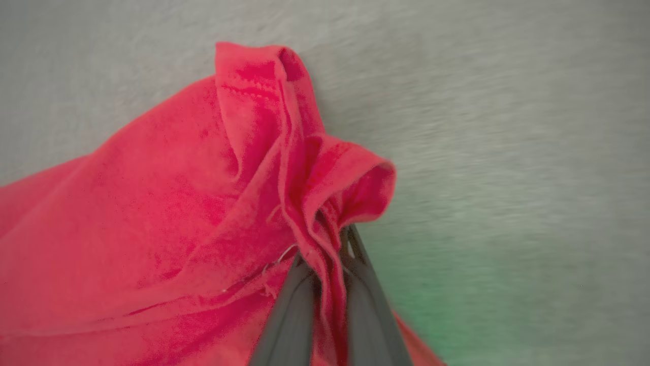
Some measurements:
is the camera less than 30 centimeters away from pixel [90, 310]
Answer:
Yep.
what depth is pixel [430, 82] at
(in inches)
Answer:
5 inches.
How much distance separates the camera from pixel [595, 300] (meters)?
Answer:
0.10 meters.
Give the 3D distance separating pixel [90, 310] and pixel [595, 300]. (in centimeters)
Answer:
27 centimeters.
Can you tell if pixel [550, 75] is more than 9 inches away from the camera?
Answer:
Nope.
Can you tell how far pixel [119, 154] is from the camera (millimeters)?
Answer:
153 millimeters.
